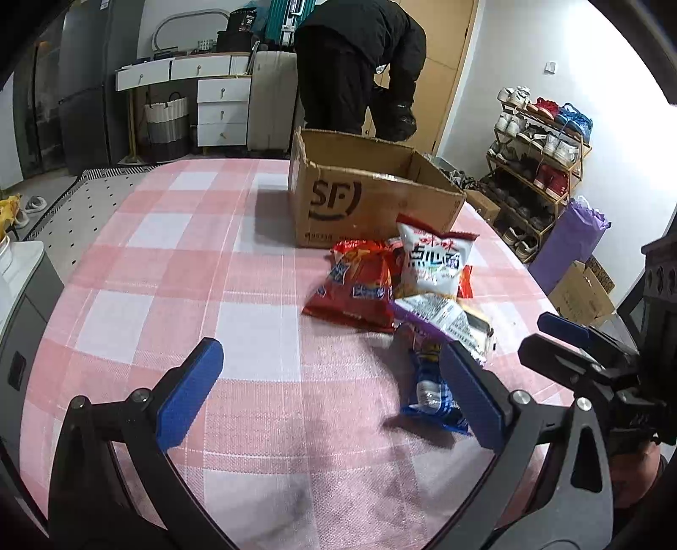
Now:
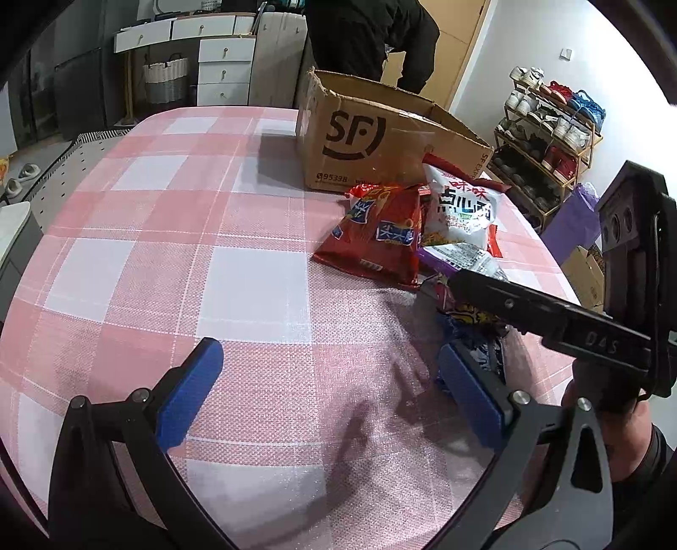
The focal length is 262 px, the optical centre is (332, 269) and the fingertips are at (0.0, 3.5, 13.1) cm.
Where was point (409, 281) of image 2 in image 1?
[386, 326]
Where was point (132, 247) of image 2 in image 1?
[151, 301]
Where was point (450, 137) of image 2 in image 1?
[422, 191]
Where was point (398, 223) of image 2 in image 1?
[369, 283]
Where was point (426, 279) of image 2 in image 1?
[401, 323]
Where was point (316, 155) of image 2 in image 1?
[303, 218]
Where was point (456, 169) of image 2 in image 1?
[426, 225]
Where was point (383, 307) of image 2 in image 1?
[361, 350]
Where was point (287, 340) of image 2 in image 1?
[281, 378]
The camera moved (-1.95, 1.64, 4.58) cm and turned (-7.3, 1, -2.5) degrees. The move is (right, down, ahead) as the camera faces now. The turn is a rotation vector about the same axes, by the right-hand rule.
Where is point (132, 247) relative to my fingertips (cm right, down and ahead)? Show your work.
In image 1: (151, 301)
Lens distortion: too large to triangulate
Depth: about 18.3 cm
Right of the camera: about -17.8 cm
Down from the camera: about -2.0 cm
Offset = (right, down, depth) - fingertips = (-17.8, -2.0, 18.3) - (0.0, 3.5, 13.1) = (-17.8, -5.5, 5.2) cm
Between the fingers? no
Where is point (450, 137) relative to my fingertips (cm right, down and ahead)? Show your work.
In image 1: (422, 191)
Lens distortion: too large to triangulate
Depth: about 24.7 cm
Right of the camera: about 13.4 cm
Down from the camera: about -15.0 cm
Offset = (right, down, depth) - fingertips = (13.4, -15.0, 24.7) - (0.0, 3.5, 13.1) = (13.4, -18.5, 11.6) cm
Between the fingers? no
